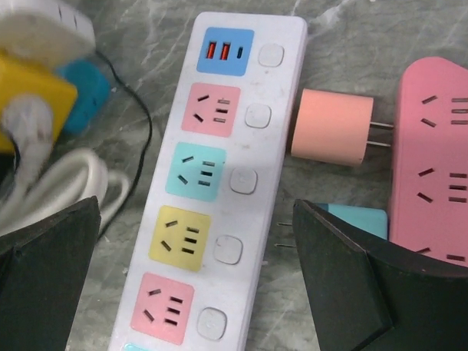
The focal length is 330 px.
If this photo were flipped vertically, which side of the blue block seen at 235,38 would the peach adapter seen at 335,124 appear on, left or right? right
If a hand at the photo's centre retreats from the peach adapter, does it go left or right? left
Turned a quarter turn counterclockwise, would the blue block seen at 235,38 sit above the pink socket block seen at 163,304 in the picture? yes
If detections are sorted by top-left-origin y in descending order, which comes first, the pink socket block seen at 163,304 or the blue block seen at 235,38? the pink socket block
